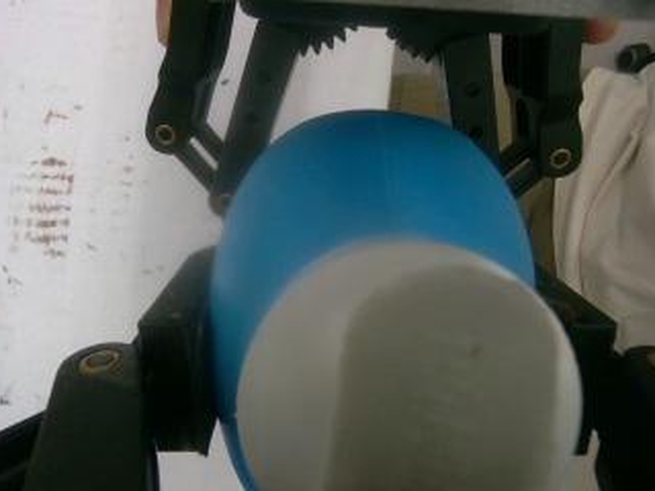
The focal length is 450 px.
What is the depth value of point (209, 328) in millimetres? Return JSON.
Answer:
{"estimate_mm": 76}
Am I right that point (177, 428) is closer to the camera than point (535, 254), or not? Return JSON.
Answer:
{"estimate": true}
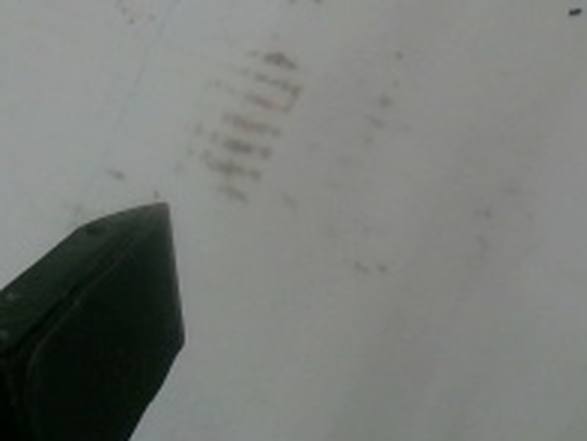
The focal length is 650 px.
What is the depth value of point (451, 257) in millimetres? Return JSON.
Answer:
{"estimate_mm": 284}
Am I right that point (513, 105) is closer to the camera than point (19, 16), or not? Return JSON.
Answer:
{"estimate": true}
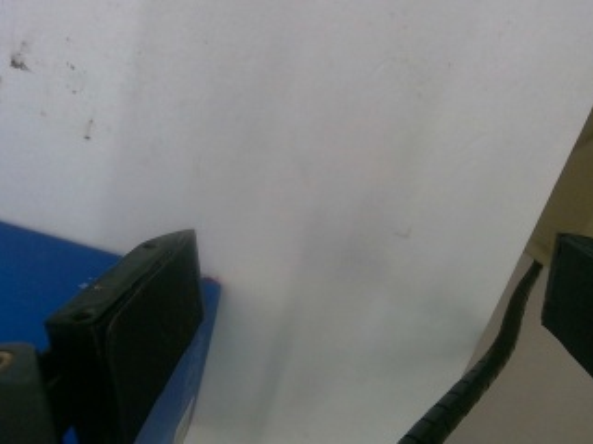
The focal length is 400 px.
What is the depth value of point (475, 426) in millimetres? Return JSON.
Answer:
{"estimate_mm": 972}
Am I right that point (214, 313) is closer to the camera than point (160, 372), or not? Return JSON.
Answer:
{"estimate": false}
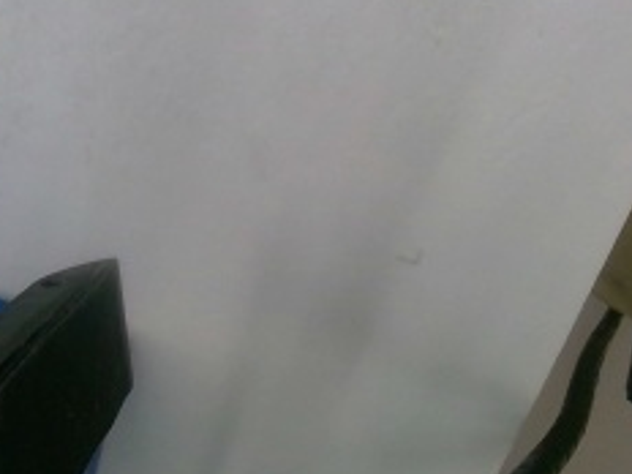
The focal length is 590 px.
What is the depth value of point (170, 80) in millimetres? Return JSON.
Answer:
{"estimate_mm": 178}
